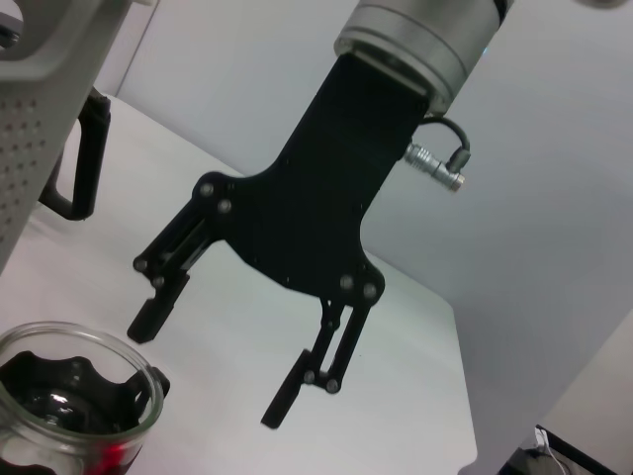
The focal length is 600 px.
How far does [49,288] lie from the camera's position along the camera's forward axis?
1.275ft

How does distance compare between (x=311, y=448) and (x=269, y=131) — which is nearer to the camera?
(x=311, y=448)

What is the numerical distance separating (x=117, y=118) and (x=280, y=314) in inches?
16.52

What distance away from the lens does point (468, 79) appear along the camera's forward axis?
2.671 ft

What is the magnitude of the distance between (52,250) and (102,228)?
75mm

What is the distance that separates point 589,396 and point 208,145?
2111 mm

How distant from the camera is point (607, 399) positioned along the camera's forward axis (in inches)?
94.56

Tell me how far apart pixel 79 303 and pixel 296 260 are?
0.205 m

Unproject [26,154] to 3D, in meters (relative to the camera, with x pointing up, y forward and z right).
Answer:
(0.037, 0.256, -0.120)

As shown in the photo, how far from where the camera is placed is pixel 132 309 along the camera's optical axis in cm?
41.7

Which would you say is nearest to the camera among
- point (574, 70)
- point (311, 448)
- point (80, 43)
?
point (80, 43)

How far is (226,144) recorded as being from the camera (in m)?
0.894

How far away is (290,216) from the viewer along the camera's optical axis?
24.4cm

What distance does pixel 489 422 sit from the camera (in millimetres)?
914

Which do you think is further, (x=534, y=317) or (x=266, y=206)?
(x=534, y=317)

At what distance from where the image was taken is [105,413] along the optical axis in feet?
0.925

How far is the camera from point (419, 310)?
77.3 cm

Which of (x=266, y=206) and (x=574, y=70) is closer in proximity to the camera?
(x=266, y=206)

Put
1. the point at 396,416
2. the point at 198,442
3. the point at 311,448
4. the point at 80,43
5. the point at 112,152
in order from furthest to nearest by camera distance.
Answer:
the point at 112,152, the point at 396,416, the point at 311,448, the point at 198,442, the point at 80,43

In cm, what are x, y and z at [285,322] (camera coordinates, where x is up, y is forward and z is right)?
(-7.0, 52.7, -2.1)

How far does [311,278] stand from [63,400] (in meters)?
0.129

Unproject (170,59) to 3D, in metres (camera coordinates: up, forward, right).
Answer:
(0.265, 0.881, -0.202)

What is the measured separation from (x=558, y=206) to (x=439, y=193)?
158mm
